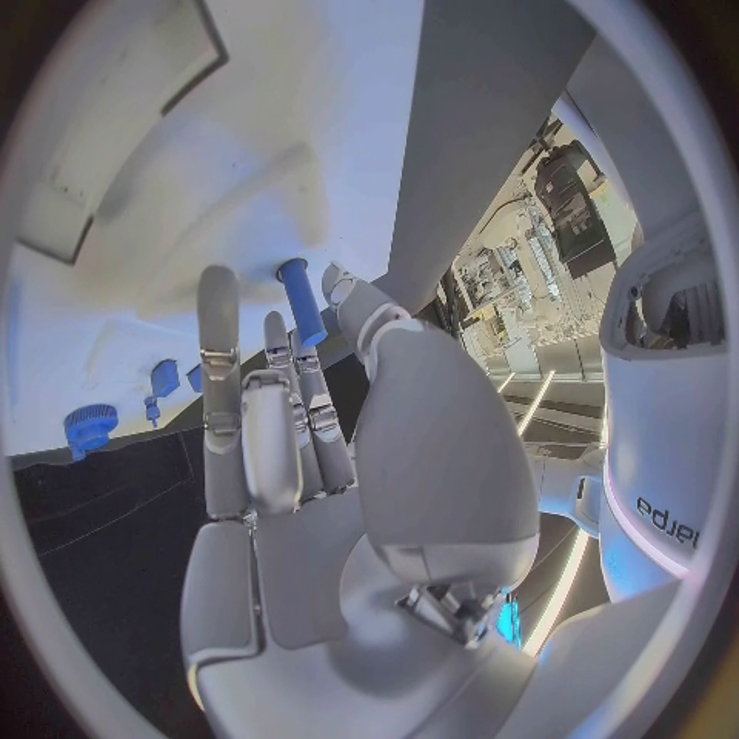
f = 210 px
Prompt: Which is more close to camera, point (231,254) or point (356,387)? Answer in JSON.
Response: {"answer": "point (231,254)"}

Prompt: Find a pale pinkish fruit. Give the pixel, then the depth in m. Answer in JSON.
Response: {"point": null, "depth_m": null}

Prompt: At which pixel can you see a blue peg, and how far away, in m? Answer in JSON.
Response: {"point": [302, 302], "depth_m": 0.115}

